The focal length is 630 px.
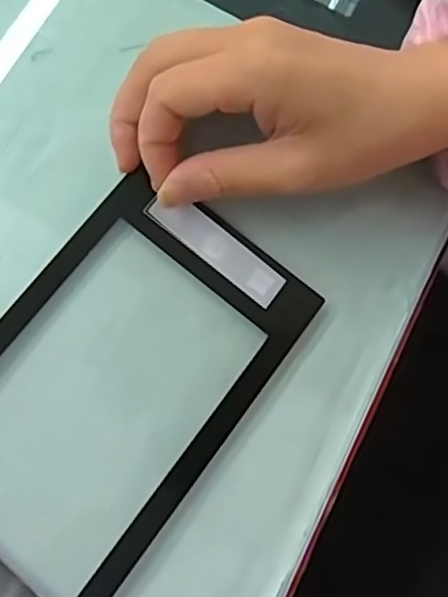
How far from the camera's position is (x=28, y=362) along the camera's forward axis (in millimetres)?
262

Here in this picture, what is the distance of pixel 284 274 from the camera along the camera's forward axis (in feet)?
0.907

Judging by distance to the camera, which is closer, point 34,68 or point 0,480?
point 0,480

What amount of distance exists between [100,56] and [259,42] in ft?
0.323

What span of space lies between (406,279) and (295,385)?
70mm

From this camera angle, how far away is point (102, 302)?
27.0 cm

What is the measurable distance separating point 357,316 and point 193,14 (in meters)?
0.163

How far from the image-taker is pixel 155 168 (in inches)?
9.91

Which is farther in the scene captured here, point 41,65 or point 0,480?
point 41,65

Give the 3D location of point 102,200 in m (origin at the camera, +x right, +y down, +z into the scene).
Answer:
(-0.054, -0.043, 0.269)

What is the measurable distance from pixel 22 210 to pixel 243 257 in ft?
0.327

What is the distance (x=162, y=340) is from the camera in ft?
0.888

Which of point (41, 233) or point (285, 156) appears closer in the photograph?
point (285, 156)

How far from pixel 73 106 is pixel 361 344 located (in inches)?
6.53

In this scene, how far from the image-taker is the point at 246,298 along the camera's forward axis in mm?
273

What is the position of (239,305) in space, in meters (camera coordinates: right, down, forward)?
(0.005, 0.002, 0.273)

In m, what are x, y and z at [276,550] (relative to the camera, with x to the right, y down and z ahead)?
(0.018, 0.095, 0.269)

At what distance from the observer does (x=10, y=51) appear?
27.6 cm

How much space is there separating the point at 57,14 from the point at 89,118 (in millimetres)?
60

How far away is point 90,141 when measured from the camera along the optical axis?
0.272 meters

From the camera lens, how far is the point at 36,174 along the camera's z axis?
270 millimetres
